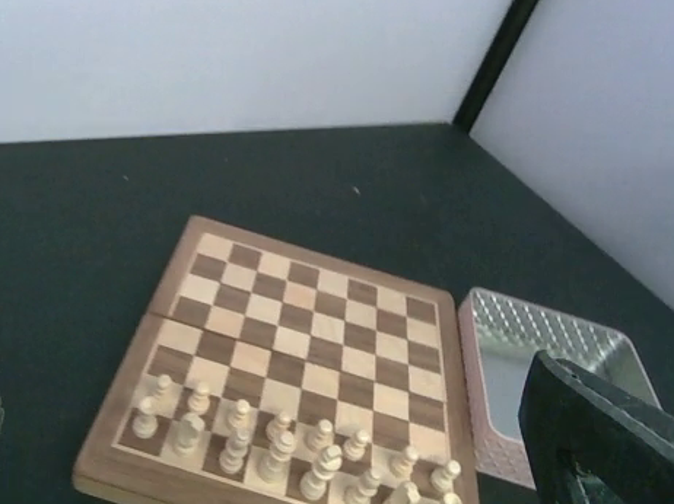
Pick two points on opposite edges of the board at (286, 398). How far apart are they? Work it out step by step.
Physical size ≈ 28.5 cm
Edge pixels: (128, 350), (473, 456)
Apparent size = √((473 − 128)² + (456 − 350)²) = 361 px
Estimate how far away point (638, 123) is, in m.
0.78
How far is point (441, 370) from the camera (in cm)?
51.0
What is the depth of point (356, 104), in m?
0.91
